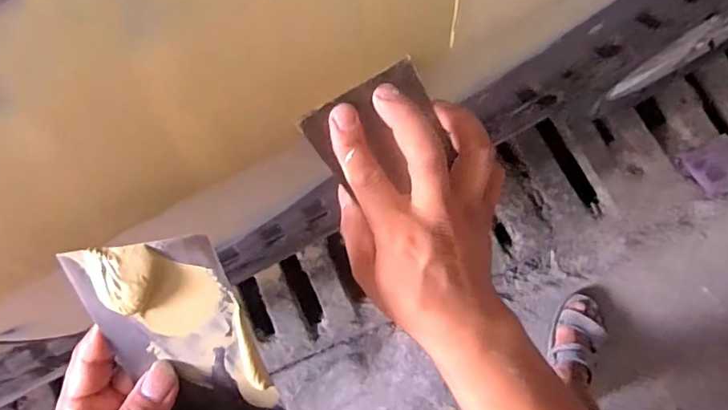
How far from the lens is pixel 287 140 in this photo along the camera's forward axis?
294 millimetres

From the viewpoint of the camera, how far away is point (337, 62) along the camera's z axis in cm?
27.4

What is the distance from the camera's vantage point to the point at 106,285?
0.771ft

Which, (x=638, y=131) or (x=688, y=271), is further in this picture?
(x=638, y=131)

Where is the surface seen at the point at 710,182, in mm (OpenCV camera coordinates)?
(767, -48, 1211)

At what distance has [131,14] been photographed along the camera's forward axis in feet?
0.691

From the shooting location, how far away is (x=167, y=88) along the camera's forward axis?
0.235 metres

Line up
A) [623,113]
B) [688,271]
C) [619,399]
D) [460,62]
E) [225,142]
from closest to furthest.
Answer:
[225,142]
[460,62]
[619,399]
[688,271]
[623,113]

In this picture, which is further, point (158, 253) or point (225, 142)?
point (225, 142)

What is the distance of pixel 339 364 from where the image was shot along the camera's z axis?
1.067 meters

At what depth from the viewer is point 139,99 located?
23.3cm

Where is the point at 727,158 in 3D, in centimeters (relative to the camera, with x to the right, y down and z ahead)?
(81.7, -10.3, 123.5)

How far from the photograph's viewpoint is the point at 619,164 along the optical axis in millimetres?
1241

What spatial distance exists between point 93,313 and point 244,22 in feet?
0.531

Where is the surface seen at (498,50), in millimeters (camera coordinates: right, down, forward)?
(90, -105, 362)

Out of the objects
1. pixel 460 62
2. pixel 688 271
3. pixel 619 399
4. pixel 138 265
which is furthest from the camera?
pixel 688 271

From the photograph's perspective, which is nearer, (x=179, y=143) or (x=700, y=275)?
(x=179, y=143)

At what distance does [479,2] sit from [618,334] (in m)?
0.983

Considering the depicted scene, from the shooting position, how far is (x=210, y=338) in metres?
0.260

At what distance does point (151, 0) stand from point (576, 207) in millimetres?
1138

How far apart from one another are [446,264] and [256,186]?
159mm

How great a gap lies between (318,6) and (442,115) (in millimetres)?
105

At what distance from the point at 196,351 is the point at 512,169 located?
1.058 m
